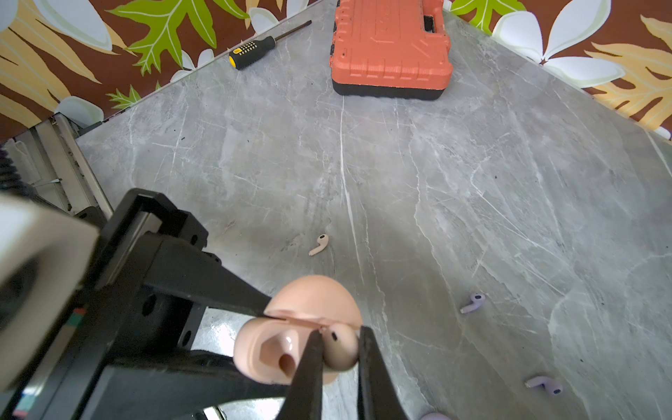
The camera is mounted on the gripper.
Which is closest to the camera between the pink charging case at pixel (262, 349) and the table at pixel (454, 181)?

pink charging case

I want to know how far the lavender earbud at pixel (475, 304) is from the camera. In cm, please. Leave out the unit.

28.2

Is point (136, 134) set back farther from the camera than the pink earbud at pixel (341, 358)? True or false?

True.

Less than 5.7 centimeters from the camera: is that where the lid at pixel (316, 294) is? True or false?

False.

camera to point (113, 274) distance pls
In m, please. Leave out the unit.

0.097

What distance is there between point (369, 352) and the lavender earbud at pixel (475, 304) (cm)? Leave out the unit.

26.4

